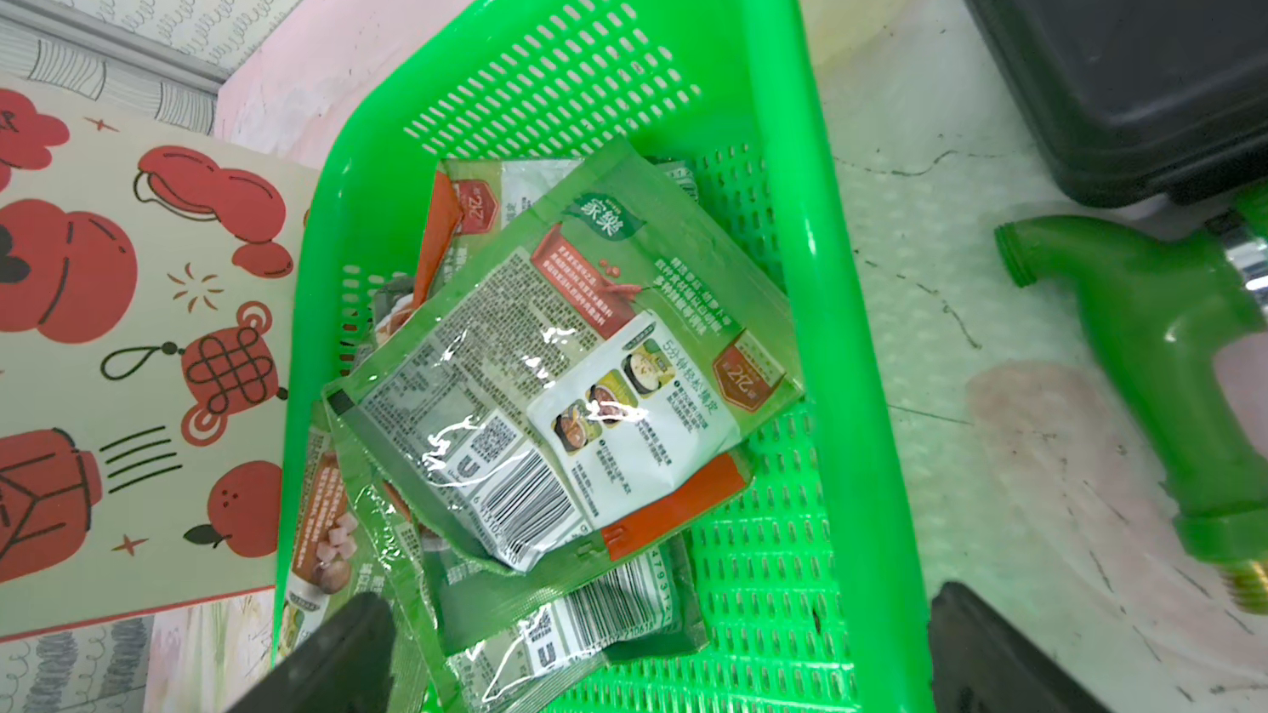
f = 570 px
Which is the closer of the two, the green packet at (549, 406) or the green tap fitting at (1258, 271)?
green tap fitting
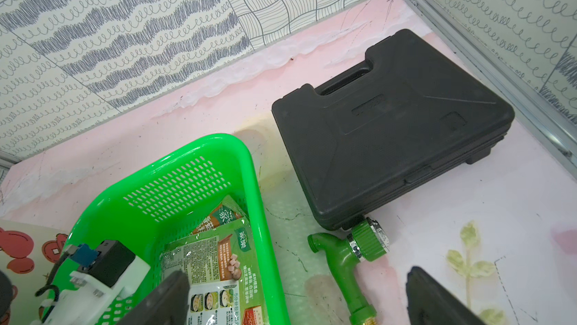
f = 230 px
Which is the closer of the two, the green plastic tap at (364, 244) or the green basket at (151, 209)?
green plastic tap
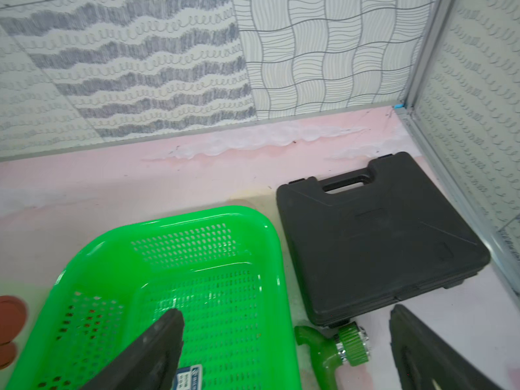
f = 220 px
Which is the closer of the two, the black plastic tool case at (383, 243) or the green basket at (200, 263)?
black plastic tool case
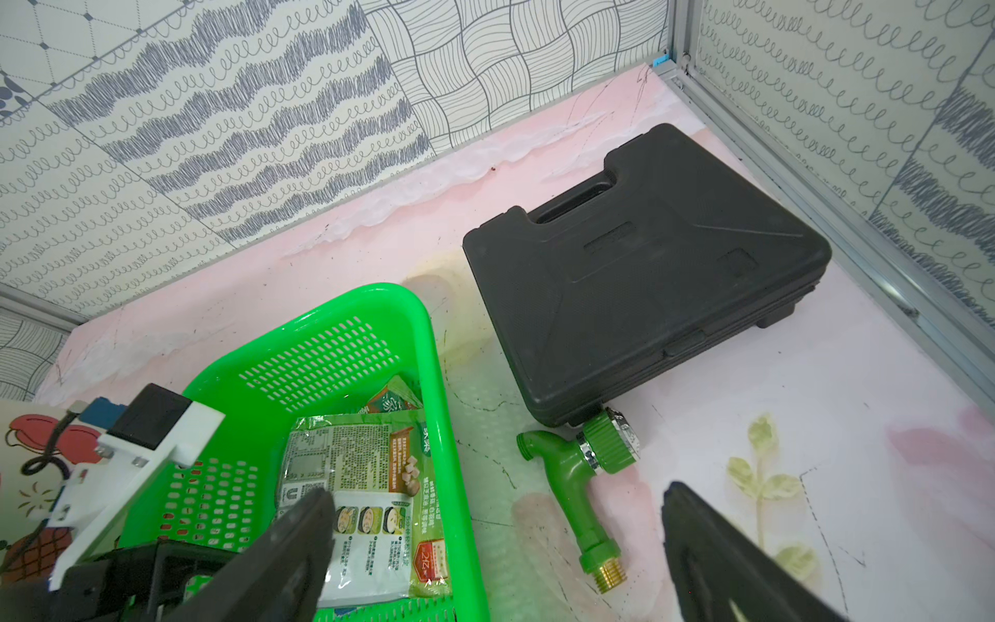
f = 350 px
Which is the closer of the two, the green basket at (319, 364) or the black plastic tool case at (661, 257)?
black plastic tool case
